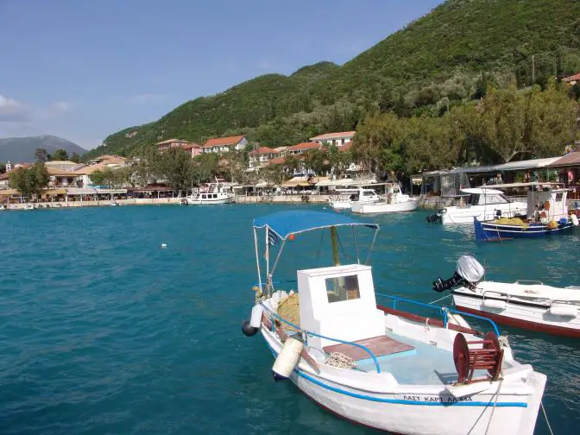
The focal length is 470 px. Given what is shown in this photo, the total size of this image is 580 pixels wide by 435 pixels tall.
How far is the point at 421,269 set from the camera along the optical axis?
23.2 meters

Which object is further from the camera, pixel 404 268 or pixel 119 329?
pixel 404 268

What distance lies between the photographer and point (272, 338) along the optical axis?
1156 cm

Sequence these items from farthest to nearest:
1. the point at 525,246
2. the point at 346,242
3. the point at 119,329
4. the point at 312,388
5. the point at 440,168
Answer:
the point at 440,168
the point at 346,242
the point at 525,246
the point at 119,329
the point at 312,388

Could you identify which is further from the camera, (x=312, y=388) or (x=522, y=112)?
(x=522, y=112)

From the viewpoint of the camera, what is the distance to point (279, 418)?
9.69m

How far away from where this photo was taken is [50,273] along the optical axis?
26.8 m

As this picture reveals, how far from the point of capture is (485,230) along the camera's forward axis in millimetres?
30375

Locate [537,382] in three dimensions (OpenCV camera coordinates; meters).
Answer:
(3.83, 2.56, 7.20)

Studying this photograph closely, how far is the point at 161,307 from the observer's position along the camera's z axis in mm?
18516

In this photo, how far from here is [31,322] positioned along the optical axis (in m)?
17.1

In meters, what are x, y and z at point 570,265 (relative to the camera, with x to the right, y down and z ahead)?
(13.47, 2.30, 22.31)

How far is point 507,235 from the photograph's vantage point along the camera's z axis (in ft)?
99.9

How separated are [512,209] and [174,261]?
88.3 feet

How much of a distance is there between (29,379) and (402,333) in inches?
377

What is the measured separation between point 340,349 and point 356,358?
0.61 meters

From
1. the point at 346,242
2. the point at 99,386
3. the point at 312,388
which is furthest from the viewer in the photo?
the point at 346,242

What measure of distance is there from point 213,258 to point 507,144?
3526 centimetres

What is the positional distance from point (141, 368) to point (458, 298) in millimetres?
10050

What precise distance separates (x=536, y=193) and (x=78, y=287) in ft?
95.4

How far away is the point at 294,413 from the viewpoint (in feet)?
32.0

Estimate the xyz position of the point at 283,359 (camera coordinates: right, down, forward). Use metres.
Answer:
(-0.13, 2.88, 9.43)
